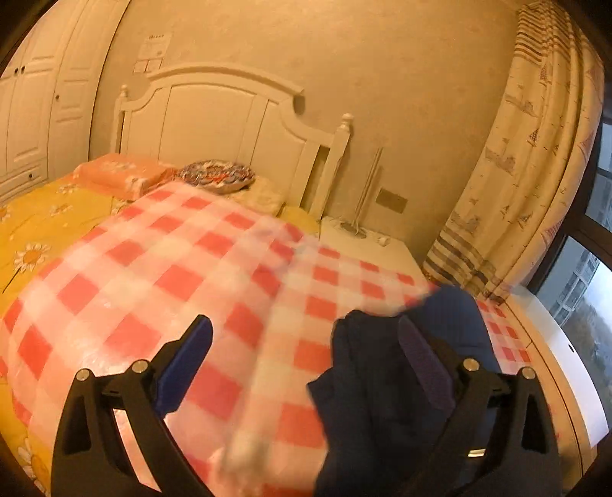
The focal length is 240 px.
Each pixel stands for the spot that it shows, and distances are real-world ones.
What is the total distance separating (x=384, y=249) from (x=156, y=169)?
123.2 centimetres

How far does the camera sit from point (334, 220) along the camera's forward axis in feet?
4.136

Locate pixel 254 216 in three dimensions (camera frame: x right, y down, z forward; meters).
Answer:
(-0.114, -0.083, 0.530)

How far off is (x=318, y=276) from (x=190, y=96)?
3.998ft

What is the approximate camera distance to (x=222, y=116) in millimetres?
1036

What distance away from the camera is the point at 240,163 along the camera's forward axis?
1156 millimetres

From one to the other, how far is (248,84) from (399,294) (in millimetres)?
1153

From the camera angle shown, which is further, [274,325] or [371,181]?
[371,181]

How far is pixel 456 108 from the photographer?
917 millimetres

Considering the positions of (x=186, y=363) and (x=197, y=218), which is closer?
(x=186, y=363)

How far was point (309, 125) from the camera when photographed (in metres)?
1.076

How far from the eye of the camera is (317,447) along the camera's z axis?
0.637 feet

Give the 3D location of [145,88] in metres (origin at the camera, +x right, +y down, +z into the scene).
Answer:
(-1.003, -1.031, 0.952)

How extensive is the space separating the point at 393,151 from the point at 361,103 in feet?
0.999

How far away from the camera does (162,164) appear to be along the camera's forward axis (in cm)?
108.7

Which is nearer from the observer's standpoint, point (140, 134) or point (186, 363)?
point (186, 363)

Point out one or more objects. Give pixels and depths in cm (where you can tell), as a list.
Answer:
- yellow flowered sheet (46, 214)
- navy quilted jacket (383, 405)
- curtain (536, 172)
- patterned cushion (216, 176): 86.4 cm
- red-and-white checked bedspread (161, 275): 27.9 cm
- white headboard (230, 115): 103.4 cm

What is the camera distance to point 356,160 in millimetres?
1140
